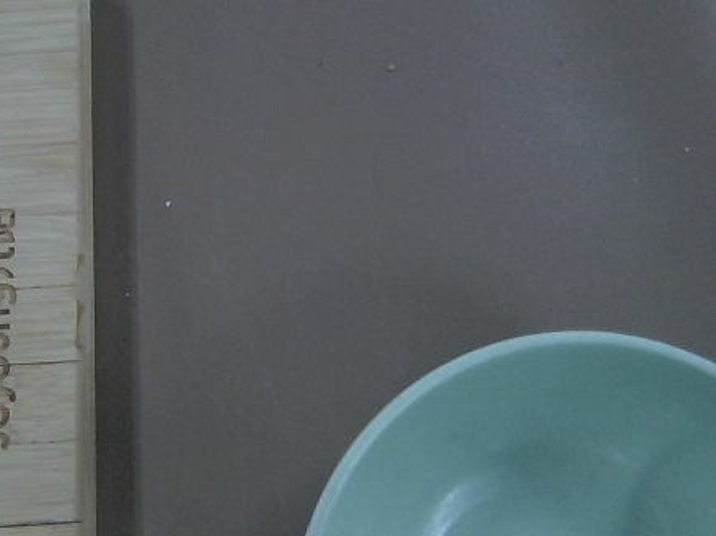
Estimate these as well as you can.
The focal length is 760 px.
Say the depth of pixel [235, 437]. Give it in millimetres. 223mm
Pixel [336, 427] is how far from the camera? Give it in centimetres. 22.7cm
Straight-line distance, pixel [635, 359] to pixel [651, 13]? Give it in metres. 0.140m
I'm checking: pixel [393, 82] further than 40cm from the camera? no
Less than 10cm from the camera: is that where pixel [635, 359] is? no
